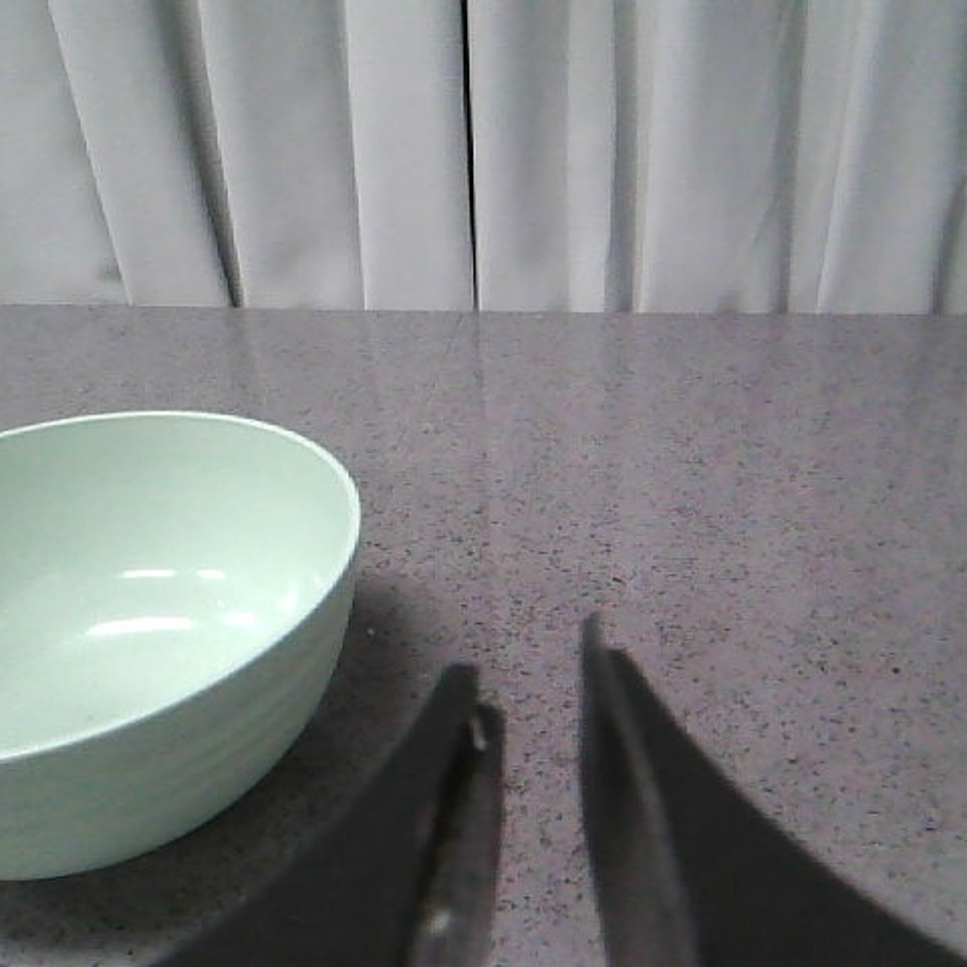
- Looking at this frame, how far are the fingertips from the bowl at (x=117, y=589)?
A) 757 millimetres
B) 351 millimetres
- B)
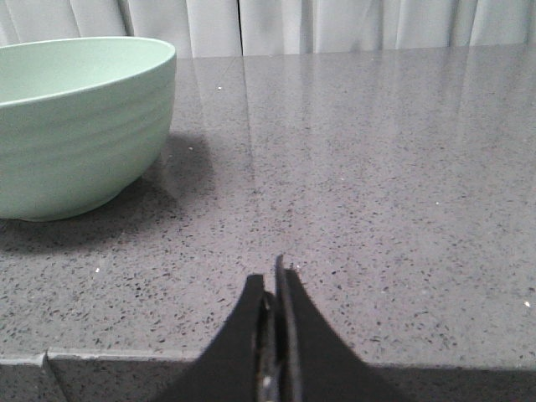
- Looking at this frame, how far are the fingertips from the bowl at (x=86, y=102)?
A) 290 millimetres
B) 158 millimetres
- B)
